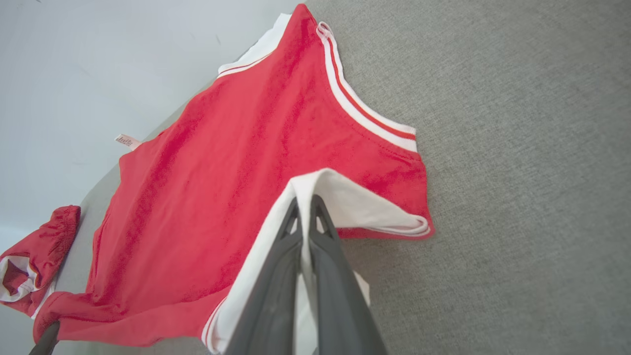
<question>Camera-to-point at 506,125 range?</question>
<answer>Approx. 0.137 m.</answer>
<question>how far apart the point at 576,271 and the point at 69,259</question>
<answer>Approx. 0.665 m.</answer>
<question>Which one's further back, the point at 101,44 or the point at 389,229?</question>
<answer>The point at 101,44.</answer>
<question>Camera-to-point at 91,142 range?</question>
<answer>Approx. 0.641 m.</answer>
<question>I need to know which of the point at 536,46 and the point at 69,259 is farther from the camera.</question>
<answer>The point at 69,259.</answer>
<question>Quick one: depth of the point at 576,271?</question>
<answer>Approx. 0.105 m.</answer>
<question>Please determine how far apart the point at 536,46 and the point at 389,229 are.</question>
<answer>Approx. 0.145 m.</answer>
